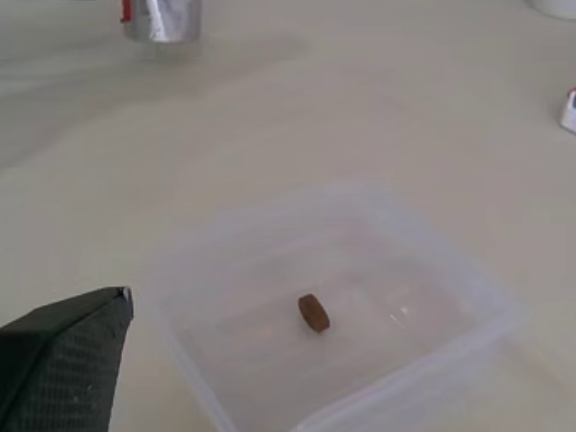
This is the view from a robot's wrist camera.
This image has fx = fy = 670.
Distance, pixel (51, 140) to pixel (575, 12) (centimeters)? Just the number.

49.0

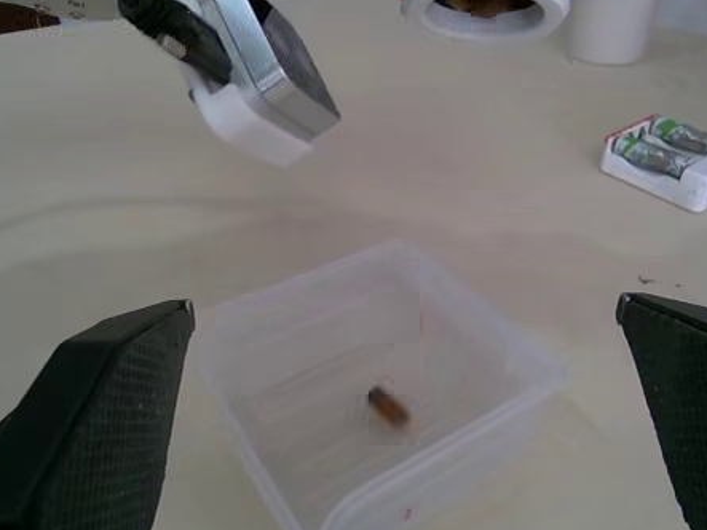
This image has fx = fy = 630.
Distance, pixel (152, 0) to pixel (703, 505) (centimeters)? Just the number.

14.9

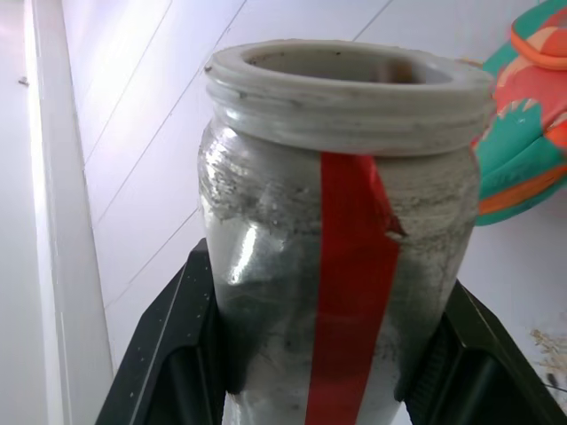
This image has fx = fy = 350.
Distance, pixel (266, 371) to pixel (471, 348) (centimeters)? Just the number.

3.6

